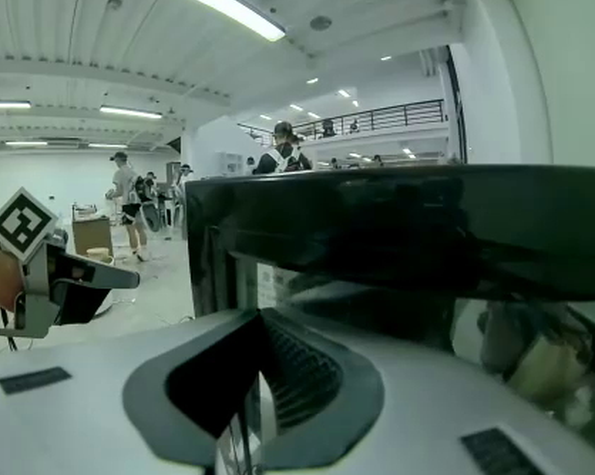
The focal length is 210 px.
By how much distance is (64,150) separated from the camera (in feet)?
10.59

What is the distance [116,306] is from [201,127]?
4449mm

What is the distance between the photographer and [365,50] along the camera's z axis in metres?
2.09

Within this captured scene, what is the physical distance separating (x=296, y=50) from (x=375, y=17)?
1.07 meters

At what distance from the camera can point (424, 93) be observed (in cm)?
544.9

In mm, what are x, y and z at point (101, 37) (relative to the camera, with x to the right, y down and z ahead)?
(-2063, -2126, 1088)

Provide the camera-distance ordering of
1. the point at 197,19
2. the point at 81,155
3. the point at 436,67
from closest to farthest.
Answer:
the point at 197,19 → the point at 81,155 → the point at 436,67

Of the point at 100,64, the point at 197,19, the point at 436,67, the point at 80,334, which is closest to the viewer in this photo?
the point at 80,334

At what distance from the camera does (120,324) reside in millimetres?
1361

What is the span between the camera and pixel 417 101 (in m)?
5.64

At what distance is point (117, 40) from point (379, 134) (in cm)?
729.1

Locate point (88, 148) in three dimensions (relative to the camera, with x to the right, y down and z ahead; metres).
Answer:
(-5.477, -2.191, 3.726)

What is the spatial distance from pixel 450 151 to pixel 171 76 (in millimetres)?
6942

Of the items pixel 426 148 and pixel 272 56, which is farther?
pixel 426 148

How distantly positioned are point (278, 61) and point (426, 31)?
1.97 metres

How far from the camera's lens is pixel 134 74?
198.6 centimetres

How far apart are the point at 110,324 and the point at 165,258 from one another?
1894 millimetres

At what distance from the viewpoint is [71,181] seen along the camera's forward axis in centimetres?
357.9

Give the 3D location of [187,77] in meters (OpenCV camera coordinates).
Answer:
(-1.655, -2.469, 2.462)

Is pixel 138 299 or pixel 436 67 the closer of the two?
pixel 138 299

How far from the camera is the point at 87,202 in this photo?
401.0 centimetres

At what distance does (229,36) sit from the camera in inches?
68.35

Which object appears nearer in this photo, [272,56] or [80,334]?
[80,334]
